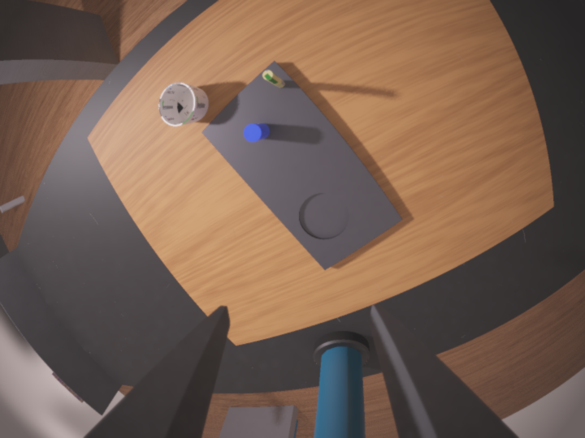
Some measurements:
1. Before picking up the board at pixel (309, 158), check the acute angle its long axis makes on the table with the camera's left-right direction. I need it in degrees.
49
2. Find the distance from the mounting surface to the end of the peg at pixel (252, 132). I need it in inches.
1.3
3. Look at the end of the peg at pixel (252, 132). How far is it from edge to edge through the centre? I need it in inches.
0.6
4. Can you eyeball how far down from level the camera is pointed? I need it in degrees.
66
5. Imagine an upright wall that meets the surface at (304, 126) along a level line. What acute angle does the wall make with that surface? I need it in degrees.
90
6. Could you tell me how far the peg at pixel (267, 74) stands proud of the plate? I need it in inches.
2.2
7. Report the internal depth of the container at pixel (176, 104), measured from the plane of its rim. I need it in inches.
1.2
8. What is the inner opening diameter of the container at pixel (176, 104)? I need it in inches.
1.7
